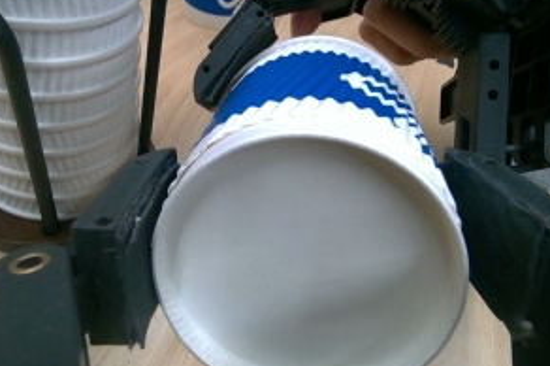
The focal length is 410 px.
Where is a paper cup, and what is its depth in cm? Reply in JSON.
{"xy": [311, 259], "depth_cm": 7.5}
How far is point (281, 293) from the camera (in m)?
0.08
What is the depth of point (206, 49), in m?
0.37
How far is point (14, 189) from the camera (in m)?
0.18
